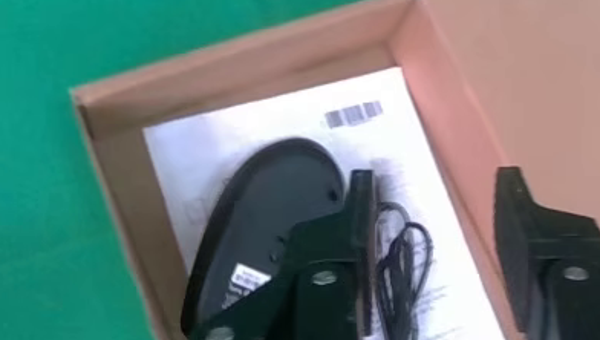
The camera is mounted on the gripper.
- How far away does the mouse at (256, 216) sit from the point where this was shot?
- It's roughly 33.0 centimetres from the lens.
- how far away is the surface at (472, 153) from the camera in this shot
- Approximately 32.6 centimetres.
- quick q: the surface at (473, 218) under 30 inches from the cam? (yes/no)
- yes
